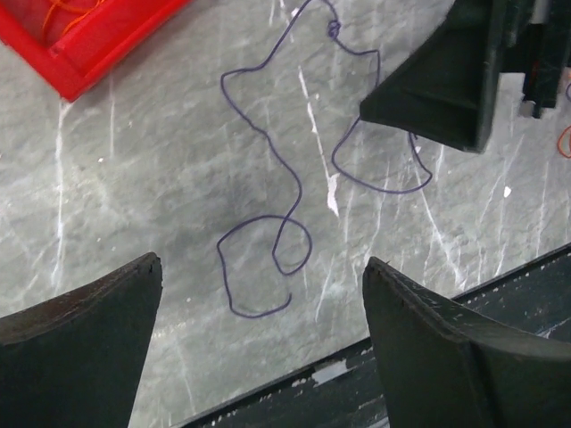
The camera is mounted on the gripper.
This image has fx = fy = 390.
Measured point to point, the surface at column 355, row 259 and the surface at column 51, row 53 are 238 mm apart.
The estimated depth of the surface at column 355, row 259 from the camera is 305 mm.
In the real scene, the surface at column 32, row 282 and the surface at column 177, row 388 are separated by 117 mm, point to point.
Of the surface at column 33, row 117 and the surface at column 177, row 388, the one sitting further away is the surface at column 177, row 388.
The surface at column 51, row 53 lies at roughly 187 mm from the camera.
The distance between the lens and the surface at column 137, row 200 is 249 mm.
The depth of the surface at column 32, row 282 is 230 mm.
